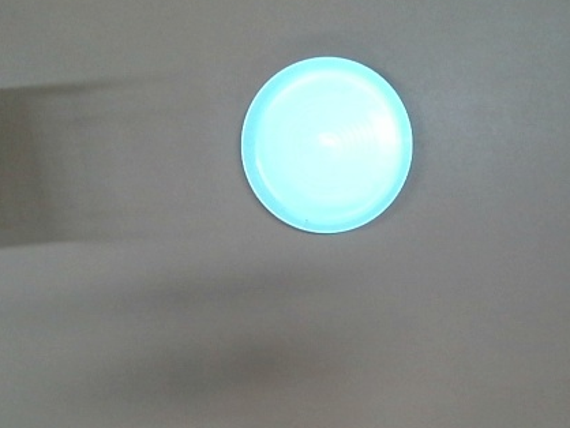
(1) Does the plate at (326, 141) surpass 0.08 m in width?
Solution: Yes
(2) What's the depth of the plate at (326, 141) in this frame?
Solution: 58.4 cm
